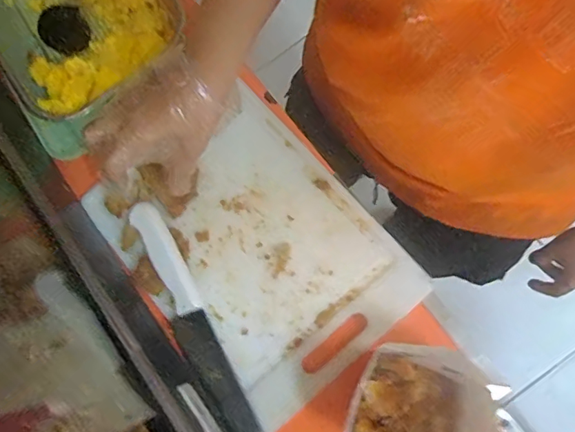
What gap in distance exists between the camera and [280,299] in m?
0.53

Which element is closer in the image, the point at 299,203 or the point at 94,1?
the point at 299,203

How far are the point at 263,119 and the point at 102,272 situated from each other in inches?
10.30

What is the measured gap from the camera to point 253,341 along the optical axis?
516mm

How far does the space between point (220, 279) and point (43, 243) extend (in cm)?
21.5

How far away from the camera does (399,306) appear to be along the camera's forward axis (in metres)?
0.52

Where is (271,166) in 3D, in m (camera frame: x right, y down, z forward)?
(-0.018, -0.057, 0.564)

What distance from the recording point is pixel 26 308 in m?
0.52

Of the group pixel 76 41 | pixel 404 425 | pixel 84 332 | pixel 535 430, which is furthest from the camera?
pixel 535 430

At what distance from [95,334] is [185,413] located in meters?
0.13

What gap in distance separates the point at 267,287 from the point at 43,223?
0.914 ft

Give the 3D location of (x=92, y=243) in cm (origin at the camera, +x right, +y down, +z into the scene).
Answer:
(-23.2, 3.3, 56.9)

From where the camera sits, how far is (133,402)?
490 millimetres

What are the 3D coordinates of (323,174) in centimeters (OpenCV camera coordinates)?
(4.0, -4.7, 55.6)

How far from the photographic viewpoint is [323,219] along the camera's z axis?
1.796ft

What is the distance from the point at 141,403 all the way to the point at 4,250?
231 millimetres

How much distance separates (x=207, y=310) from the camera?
0.53 m

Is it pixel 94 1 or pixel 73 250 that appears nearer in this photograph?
pixel 73 250

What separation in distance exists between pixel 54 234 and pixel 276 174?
0.27 meters

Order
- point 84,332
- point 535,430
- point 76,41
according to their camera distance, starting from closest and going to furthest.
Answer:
1. point 84,332
2. point 76,41
3. point 535,430

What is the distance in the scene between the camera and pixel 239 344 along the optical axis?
51.5 cm

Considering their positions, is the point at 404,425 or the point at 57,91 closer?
the point at 404,425

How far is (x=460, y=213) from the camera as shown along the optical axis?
590 mm
